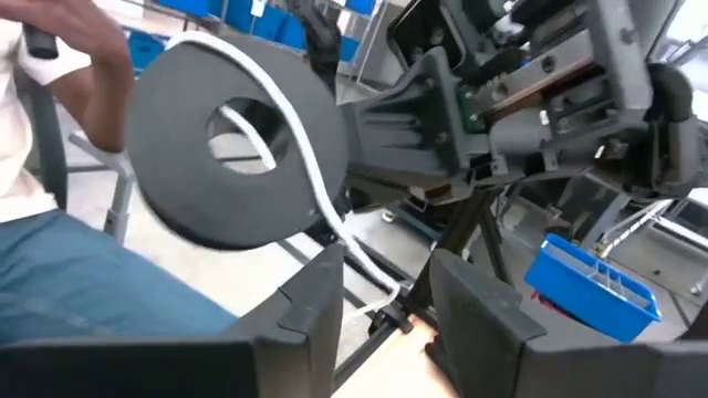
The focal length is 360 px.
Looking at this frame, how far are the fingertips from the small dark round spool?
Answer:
5.0 centimeters.
